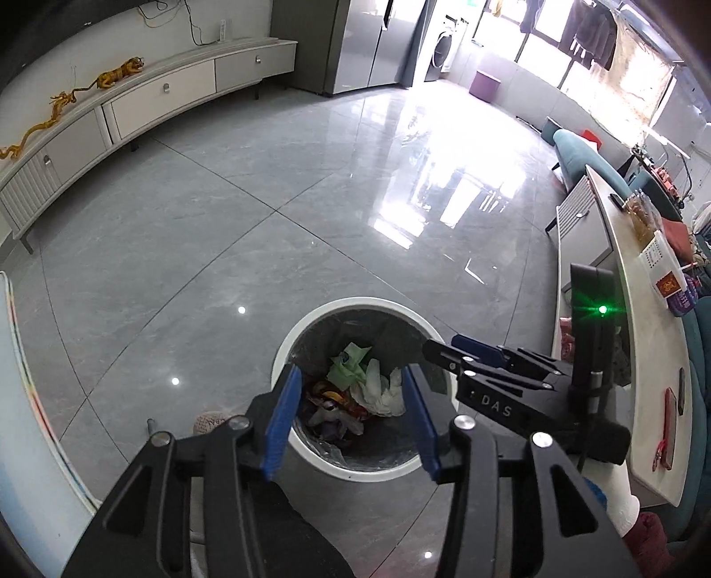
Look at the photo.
The real-world distance between the point at 141,264 and the point at 423,504 is approximately 100 cm.
From the point at 392,398 to the point at 217,118 it is 156 cm.
The distance from the camera to the point at 257,433 is 8 cm.
The distance separating the point at 507,425 and the point at 257,433 is roughly 13 cm.
Along the camera's viewing axis, the point at 217,118 is 111 cm out.
